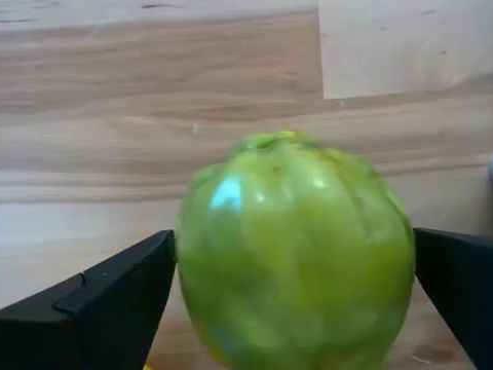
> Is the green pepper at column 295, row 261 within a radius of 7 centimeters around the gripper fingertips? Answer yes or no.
yes
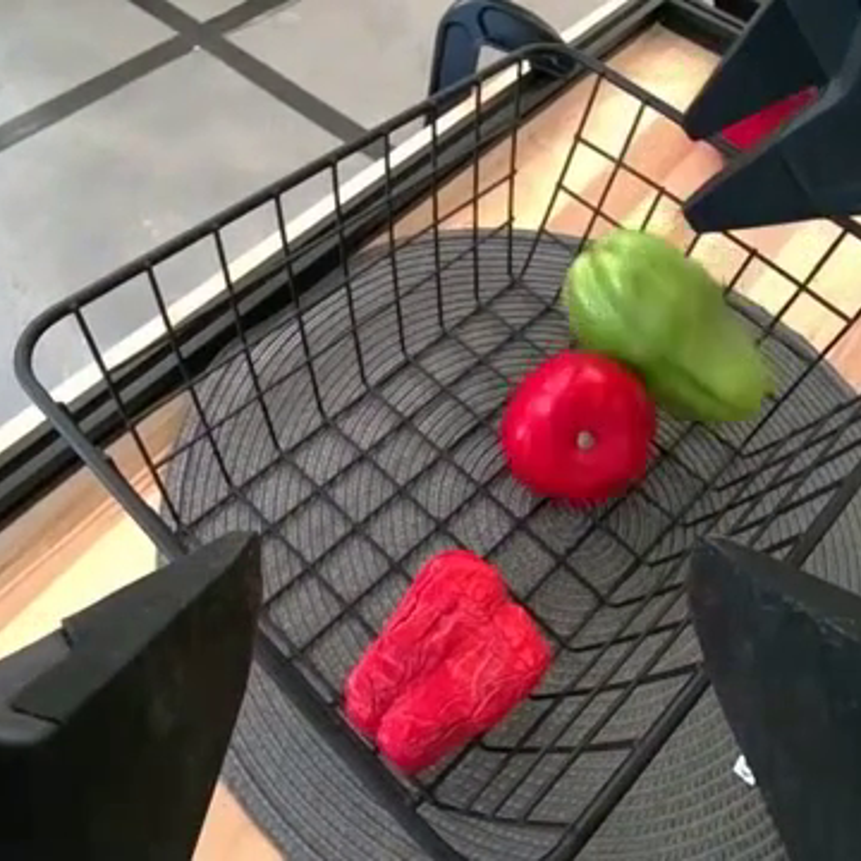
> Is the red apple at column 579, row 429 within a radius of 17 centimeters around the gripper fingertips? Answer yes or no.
no
